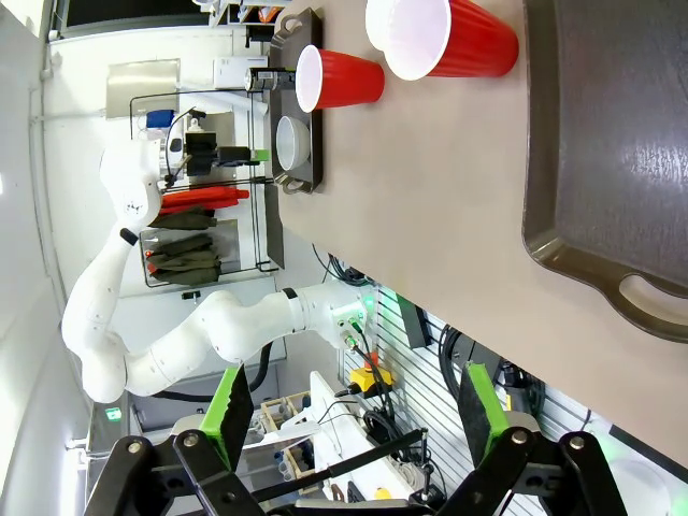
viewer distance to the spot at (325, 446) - 1.27 m
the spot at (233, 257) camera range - 4.59 m
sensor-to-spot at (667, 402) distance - 0.23 m
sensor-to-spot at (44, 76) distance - 2.80 m
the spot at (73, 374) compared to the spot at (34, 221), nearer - the spot at (34, 221)
